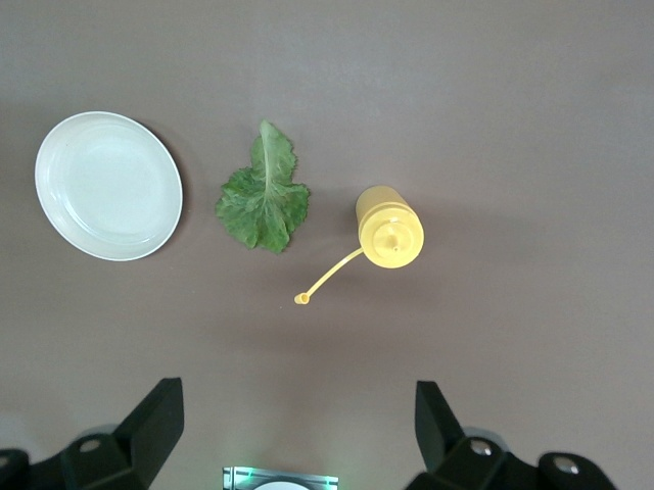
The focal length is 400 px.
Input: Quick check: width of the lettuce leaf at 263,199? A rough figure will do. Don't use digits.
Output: one hundred eleven millimetres
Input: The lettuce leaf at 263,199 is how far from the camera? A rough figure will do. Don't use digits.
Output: five hundred twenty-three millimetres
